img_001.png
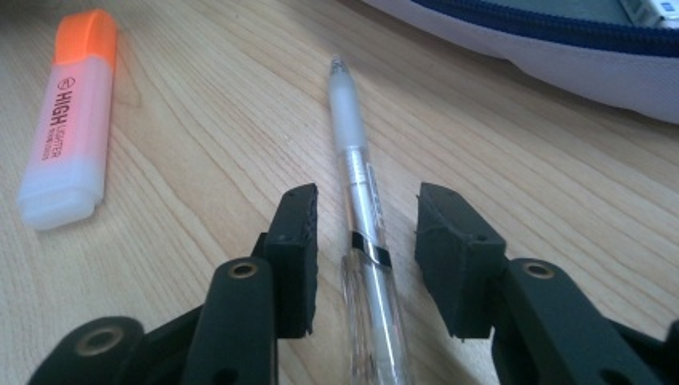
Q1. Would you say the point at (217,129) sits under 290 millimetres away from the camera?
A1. yes

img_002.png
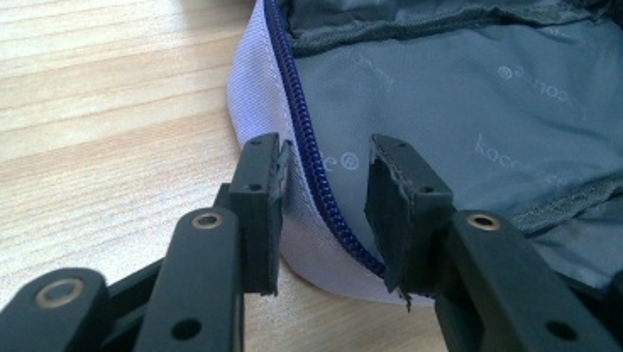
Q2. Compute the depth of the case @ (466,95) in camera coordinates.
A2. Close to 155 millimetres.

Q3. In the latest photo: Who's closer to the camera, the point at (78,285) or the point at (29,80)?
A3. The point at (78,285) is nearer the lens.

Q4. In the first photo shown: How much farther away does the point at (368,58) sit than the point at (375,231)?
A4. 52 millimetres more distance.

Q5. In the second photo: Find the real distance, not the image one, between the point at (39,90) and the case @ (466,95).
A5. The distance is about 161 millimetres.

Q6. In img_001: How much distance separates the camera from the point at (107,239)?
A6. Estimated at 122 millimetres.

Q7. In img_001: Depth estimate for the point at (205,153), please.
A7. Maybe 138 millimetres.

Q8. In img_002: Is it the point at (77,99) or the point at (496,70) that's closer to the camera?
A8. That would be the point at (77,99).

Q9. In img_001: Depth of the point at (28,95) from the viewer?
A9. The camera is 166 millimetres from the point at (28,95).

